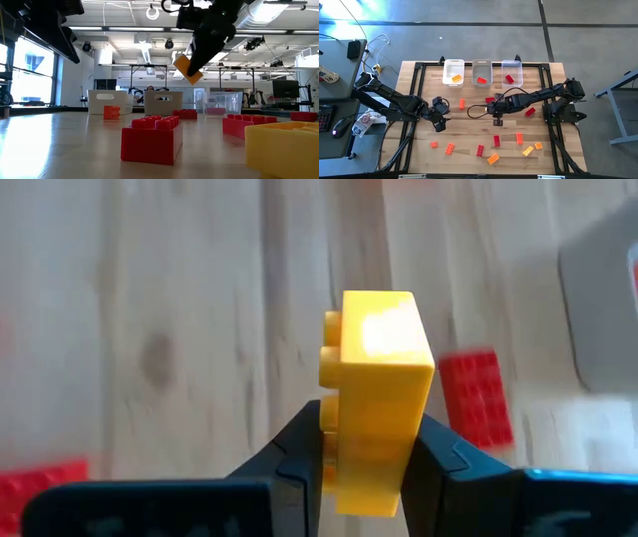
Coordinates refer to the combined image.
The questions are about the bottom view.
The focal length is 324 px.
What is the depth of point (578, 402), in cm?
23.3
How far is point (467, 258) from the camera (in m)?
0.23
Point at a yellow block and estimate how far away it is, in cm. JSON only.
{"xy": [375, 398], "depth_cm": 7.2}
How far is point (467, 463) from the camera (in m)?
0.06
